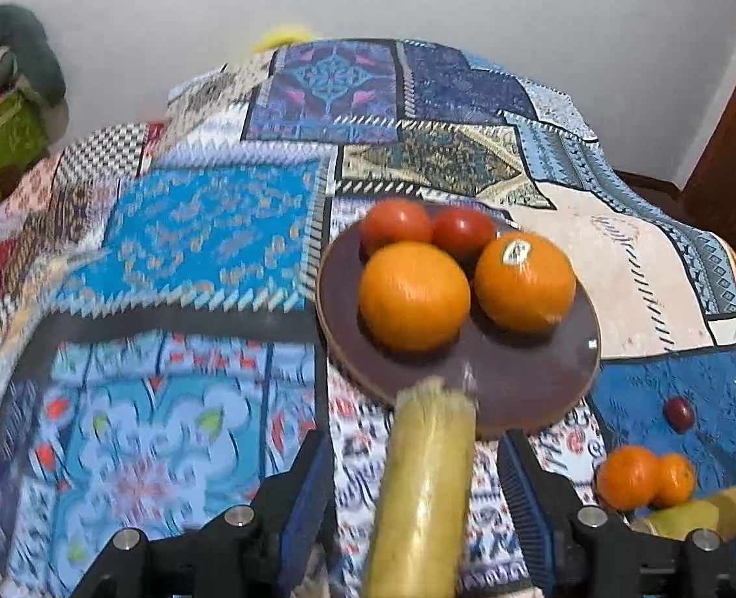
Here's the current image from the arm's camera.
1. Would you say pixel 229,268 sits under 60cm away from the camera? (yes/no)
Yes.
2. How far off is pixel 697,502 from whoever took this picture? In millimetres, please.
148mm from the camera.
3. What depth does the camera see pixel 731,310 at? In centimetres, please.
About 28.2cm from the camera.
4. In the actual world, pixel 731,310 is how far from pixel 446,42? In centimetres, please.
Estimated: 136.4cm.
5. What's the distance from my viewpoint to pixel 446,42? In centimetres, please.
Maybe 124.4cm.
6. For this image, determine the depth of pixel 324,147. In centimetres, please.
The depth is 47.6cm.
